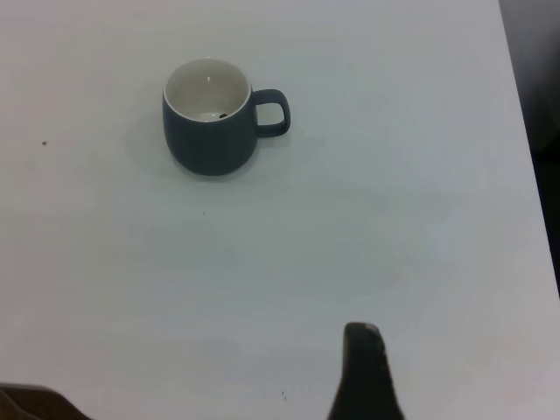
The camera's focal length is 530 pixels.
(1) Would you say pixel (154, 36) lies more than 28 cm from where the camera is? (Y/N)
Solution: Y
(2) What depth would a depth sensor at the camera report for pixel (15, 128), in cm? Just the number.
Solution: 56.8
(3) How far off is pixel (509, 321) from whoever took this picture, in cm? Just the number.
Solution: 48.6
(4) Which has the lower depth value, pixel (383, 66) or pixel (495, 313)?
Solution: pixel (495, 313)
(5) What's the camera depth reading for pixel (485, 266), in cm? Just the number.
Solution: 51.2
(6) What's the depth of pixel (483, 215) in this frame, in cm? Just the number.
Solution: 53.9
(7) Measure how far pixel (509, 321) and pixel (15, 128) are from each other. (Unit: cm) Just the number.
Solution: 52.8
(8) How far does pixel (483, 215) sit from pixel (495, 313), in cm? Just the number.
Solution: 10.3
